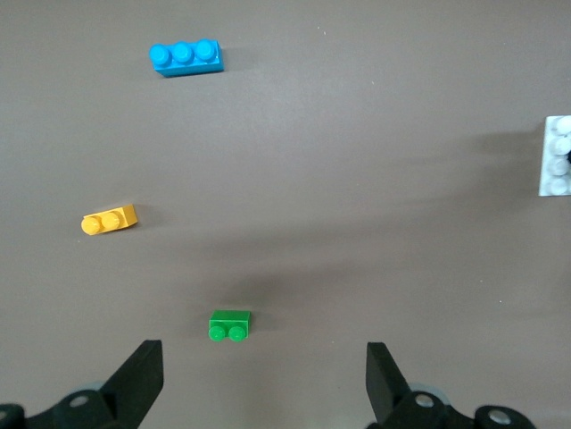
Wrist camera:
If only the right half of the picture were kept, would the yellow block at [119, 218] be cropped out?
Answer:
yes
If the yellow block at [119, 218] slid into the green brick at [230, 323], which way would the green brick at [230, 323] get knocked from the camera's view, right or left?
Answer:
right
If the image is revealed gradually from the bottom up, which of the green brick at [230, 323] or the yellow block at [119, 218] appears first?
Answer:
the green brick
